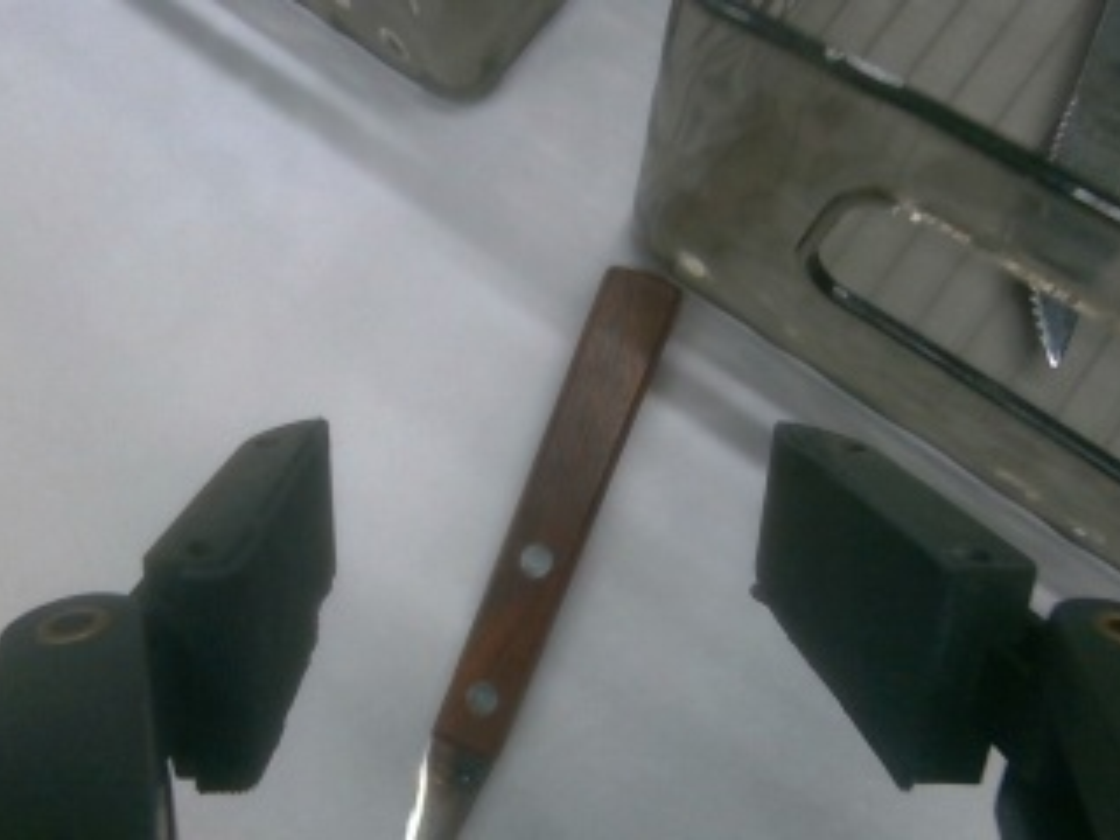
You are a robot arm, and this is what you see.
The wooden knife handle at (635, 302) appears at a camera distance of 6 inches.
Measured end to end, the wooden knife handle at (635, 302) is approximately 4 inches.
